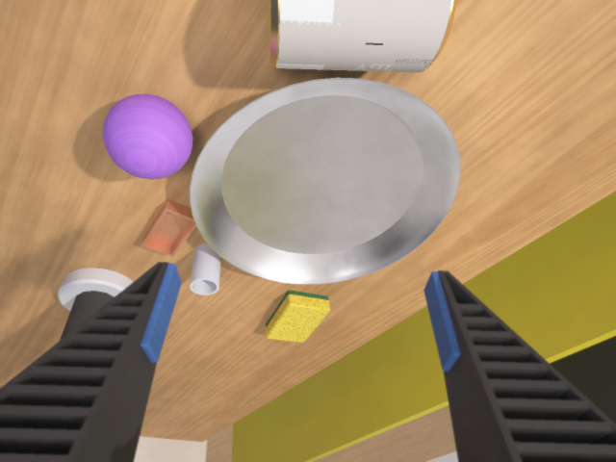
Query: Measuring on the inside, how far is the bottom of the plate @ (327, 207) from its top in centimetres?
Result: 2.7 cm
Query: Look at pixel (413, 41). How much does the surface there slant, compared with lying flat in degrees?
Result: 9°
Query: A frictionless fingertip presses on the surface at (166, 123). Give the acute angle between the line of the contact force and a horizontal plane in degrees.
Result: 27°
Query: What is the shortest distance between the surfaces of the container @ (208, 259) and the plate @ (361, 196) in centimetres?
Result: 1.7 cm
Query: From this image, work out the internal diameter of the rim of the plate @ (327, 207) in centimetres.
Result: 26.6 cm
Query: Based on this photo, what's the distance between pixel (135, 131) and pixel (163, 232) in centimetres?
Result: 17.5 cm
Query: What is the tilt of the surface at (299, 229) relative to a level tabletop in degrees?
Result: 0°
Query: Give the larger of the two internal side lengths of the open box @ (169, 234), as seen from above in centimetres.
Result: 6.3 cm
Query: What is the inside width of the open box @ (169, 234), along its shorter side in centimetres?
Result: 3.1 cm
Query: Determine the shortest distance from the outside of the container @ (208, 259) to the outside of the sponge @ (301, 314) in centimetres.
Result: 11.8 cm
